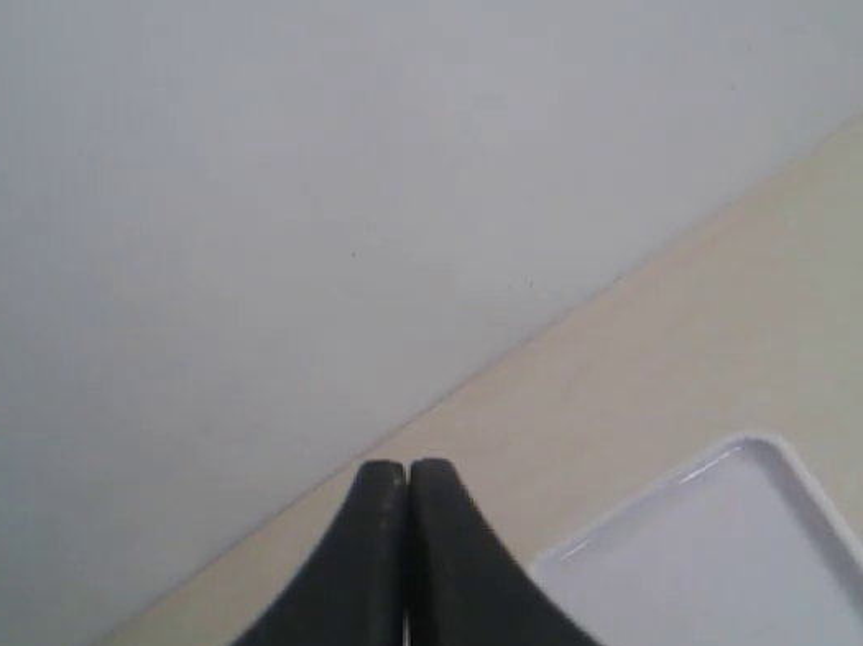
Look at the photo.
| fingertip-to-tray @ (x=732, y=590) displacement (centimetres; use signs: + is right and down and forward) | [+17, +21, +23] |
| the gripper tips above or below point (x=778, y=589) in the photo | above |
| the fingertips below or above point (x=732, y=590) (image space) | above |
